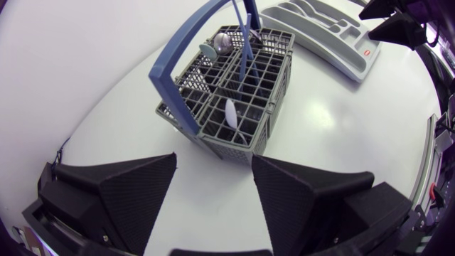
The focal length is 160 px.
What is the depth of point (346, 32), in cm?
31.6
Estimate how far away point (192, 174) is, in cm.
28.1
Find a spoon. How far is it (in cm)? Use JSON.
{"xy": [222, 41], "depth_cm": 22.5}
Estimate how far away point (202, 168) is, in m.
0.282
